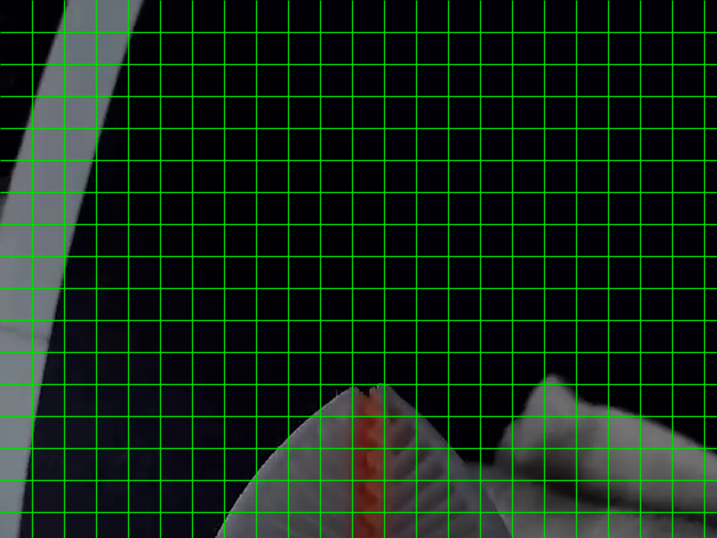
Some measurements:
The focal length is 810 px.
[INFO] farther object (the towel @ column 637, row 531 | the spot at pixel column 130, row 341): spot at pixel column 130, row 341
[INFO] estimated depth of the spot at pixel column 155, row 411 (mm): 506
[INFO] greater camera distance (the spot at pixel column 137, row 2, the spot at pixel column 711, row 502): spot at pixel column 137, row 2
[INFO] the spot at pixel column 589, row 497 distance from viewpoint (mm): 289
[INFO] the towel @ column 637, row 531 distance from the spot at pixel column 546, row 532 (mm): 34
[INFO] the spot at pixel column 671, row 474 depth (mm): 272
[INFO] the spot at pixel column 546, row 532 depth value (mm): 274
